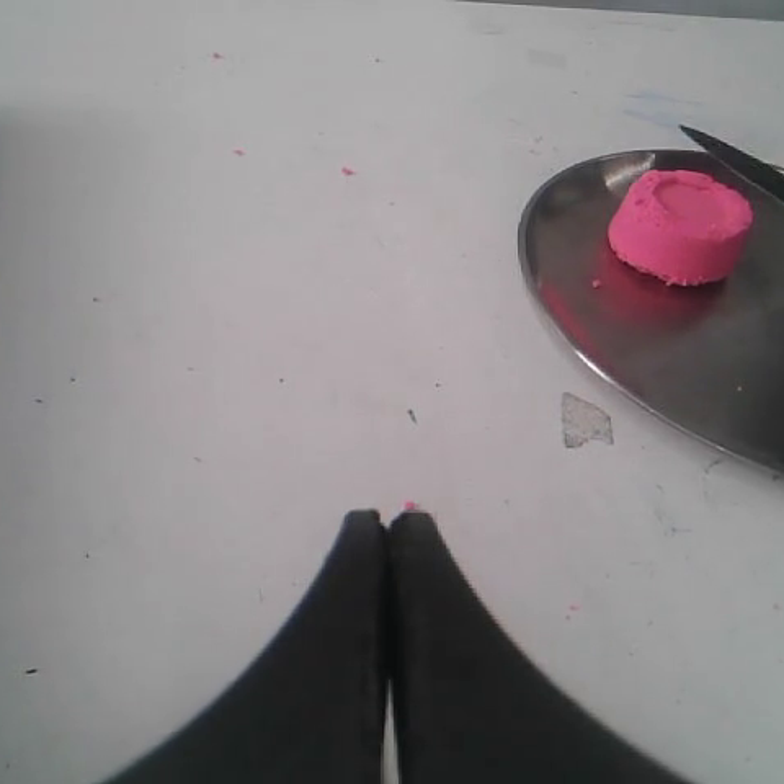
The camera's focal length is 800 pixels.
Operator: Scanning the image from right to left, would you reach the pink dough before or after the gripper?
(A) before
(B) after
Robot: A
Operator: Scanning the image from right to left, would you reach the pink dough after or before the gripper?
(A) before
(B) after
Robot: A
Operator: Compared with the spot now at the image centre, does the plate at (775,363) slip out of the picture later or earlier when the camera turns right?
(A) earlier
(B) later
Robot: B
